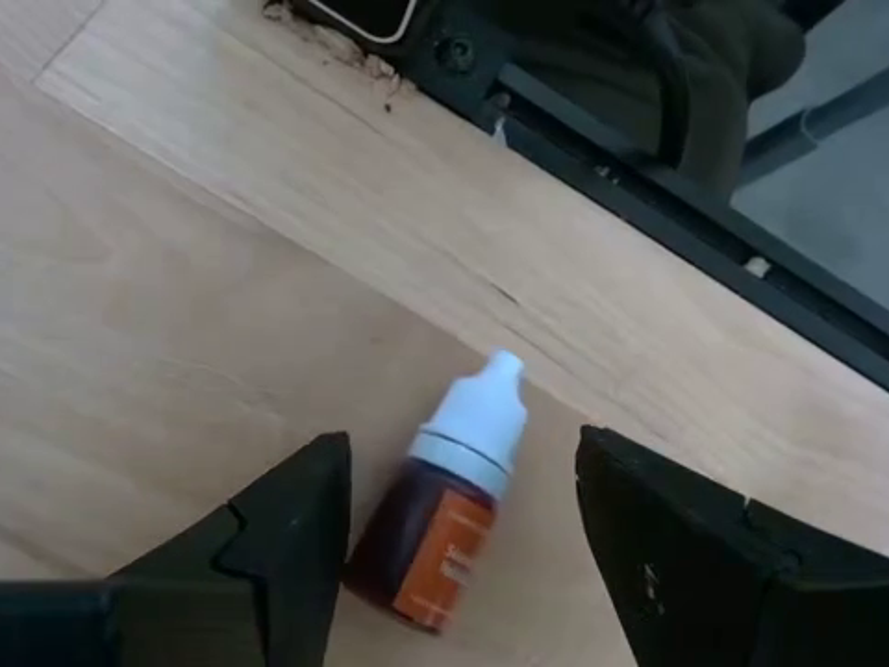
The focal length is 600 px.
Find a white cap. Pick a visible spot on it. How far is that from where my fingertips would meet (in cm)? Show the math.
Where the fingertips would meet: pixel (458, 444), depth ≈ 11.0 cm
White cap: pixel (465, 443), depth ≈ 10.3 cm
Ahead = object depth − fingertip depth = 10.3 − 11.0 = -0.7 cm
Right of the fingertips ≈ 0.1 cm
Down from the fingertips ≈ -0.1 cm
Total distance = √(ahead² + right² + down²) = √((-0.7)² + 0.1² + (-0.1)²) = 0.7 cm
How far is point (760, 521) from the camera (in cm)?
6.8
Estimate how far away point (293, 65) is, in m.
0.120
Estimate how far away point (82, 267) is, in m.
0.104
